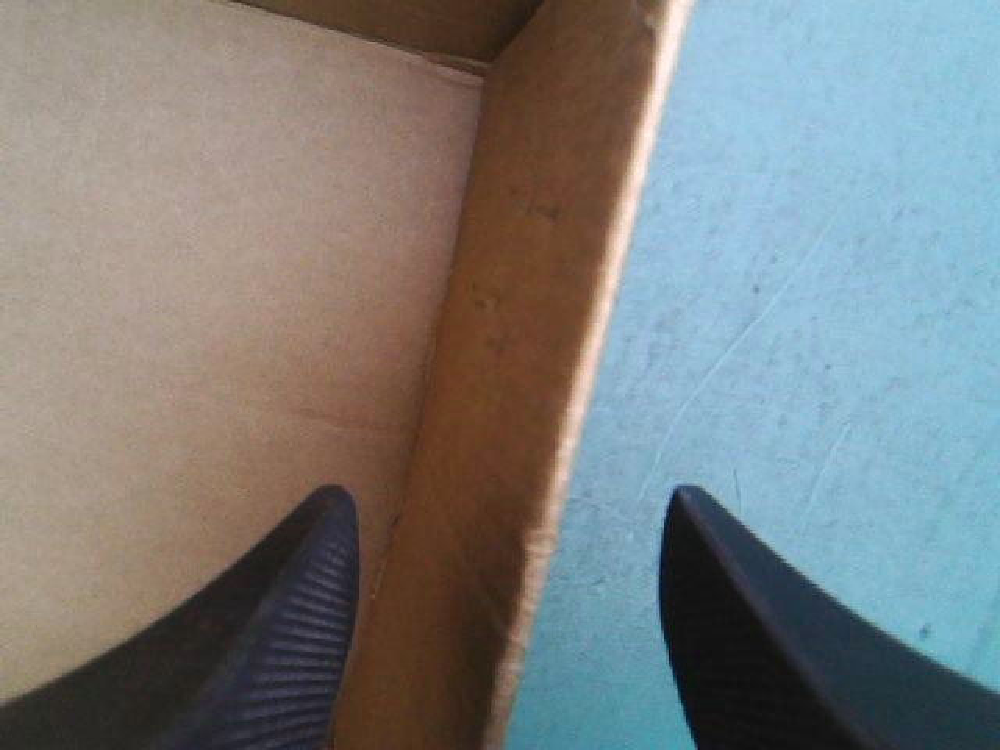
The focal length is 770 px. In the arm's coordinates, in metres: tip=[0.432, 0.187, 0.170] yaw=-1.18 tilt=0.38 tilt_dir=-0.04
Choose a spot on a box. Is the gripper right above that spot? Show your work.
Box: pixel (310, 253)
Where the gripper would land: (507, 541)
Gap right in the picture ≈ -0.036 m
Gap up in the picture ≈ 0.052 m
Picture right, in the arm's axes = (cos(yaw), sin(yaw)) = (cos(-1.18), sin(-1.18)) = (0.381, -0.925)
Picture up, in the arm's axes = (-sin(yaw), cos(yaw)) = (0.925, 0.381)
Move = gap right * picture right + gap up * picture up = -0.036 * (0.381, -0.925) + 0.052 * (0.925, 0.381) = (0.034, 0.053) m
New position = tip + move = (0.432, 0.187) + (0.034, 0.053) = (0.466, 0.240) m
Distance to move = sqrt(0.034^2 + 0.053^2) = 0.063 m
Lined up (within 0.02 m)? 0.063 >= 0.02, so no
